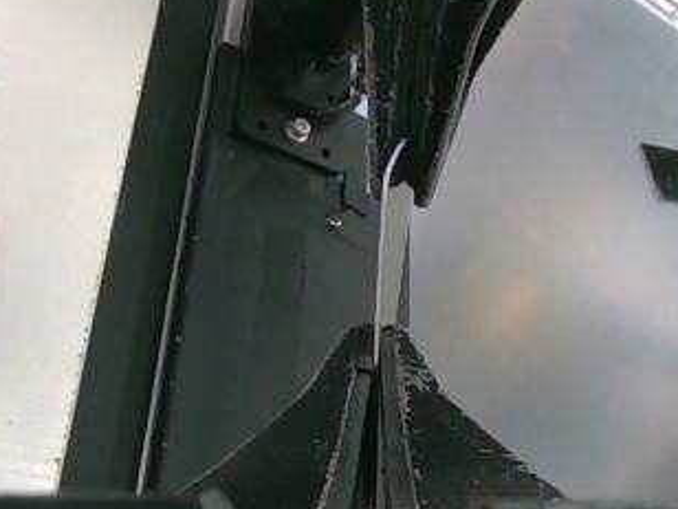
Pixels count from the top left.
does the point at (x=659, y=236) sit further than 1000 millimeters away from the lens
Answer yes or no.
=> no
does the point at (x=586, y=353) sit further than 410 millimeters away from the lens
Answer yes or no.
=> yes
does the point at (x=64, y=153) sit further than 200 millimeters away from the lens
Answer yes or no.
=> yes
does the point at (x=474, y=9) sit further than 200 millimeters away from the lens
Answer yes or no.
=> no
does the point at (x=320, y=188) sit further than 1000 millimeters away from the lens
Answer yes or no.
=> no
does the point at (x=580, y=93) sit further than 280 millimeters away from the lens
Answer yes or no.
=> yes
